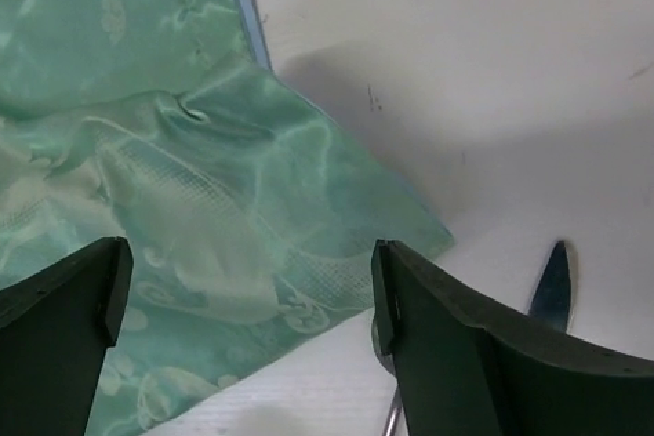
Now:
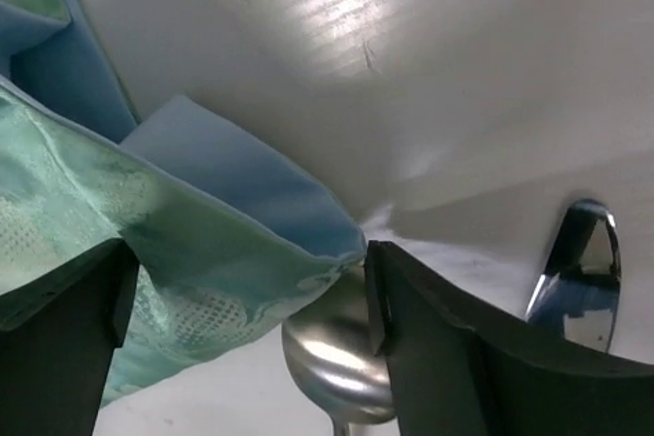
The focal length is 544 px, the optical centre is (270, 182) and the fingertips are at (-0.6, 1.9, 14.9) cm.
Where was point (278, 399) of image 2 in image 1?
[348, 383]
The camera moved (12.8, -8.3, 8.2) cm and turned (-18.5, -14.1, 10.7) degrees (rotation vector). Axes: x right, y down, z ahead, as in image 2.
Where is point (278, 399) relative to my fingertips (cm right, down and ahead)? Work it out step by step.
Same point in image 1: (348, 383)
Lens distortion: small
Corrected for the turn = (348, 383) rotated by (18.5, 14.1, -10.7) degrees = (505, 176)
Shift in x = 505 - 278 = 227 px
Pixels from centre = 505 - 270 = 235 px
Depth = (focal length * move right - pixels from centre * move ahead) / shift = (544 * 12.8 - 235 * 8.2) / 227 = (6963.2 - 1927) / 227 = 5036.2 / 227 = 22.2 cm
Right of the camera = (x - centre x) * depth / focal length = (278 - 270) * 22.2 / 544 = 0.3 cm
Down from the camera = (y - centre y) * depth / focal length = (399 - 182) * 22.2 / 544 = 8.9 cm
From the fingertips = (right, down, depth) - fingertips = (0.3, 8.9, 22.2) - (-0.6, 1.9, 14.9) = (0.9, 7.0, 7.3) cm
Would closing now pinch that exact spot? no
